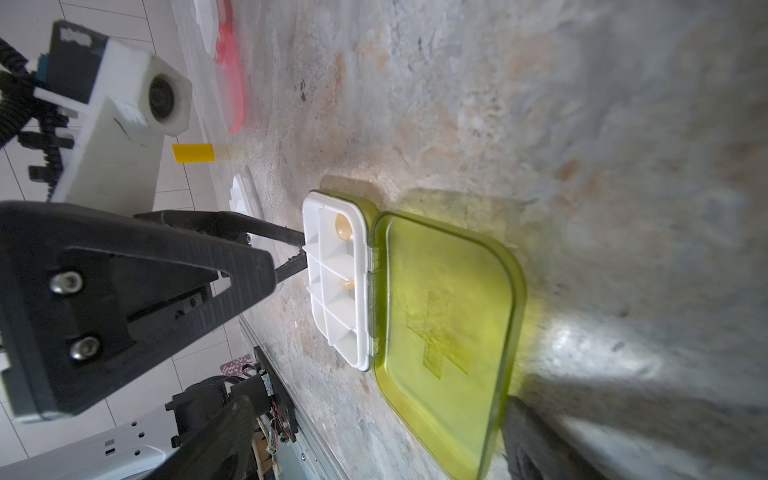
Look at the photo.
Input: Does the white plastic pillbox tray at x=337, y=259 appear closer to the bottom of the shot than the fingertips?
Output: no
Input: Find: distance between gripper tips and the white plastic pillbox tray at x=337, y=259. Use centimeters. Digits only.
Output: 8.5
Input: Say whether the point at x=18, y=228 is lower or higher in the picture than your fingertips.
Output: higher
